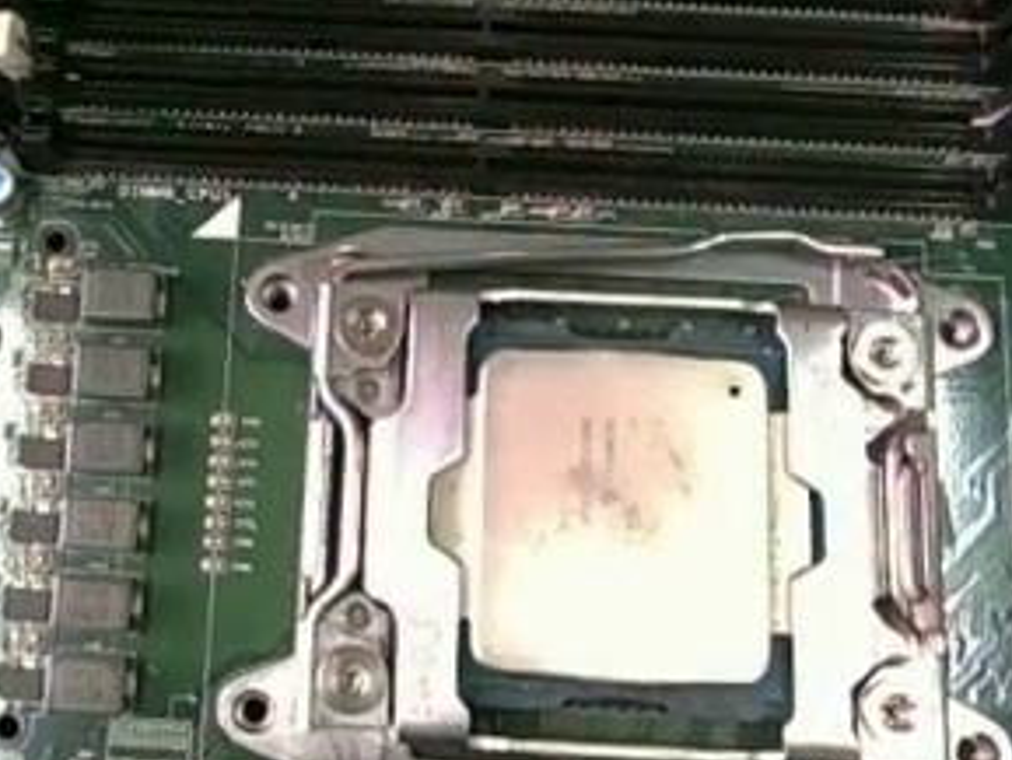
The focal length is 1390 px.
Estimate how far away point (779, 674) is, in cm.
17.7
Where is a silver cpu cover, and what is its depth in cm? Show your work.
Pixel: (621, 544)
Edge pixels: (306, 517), (939, 528)
Size in pixels = √((939 − 306)² + (528 − 517)²) = 633 px
Actual size ≈ 8.3 cm
Depth = focal length × actual size ÷ size in pixels = 1390 × 8.3 ÷ 633 = 18.2 cm
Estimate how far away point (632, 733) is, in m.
0.18
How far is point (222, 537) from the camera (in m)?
0.19
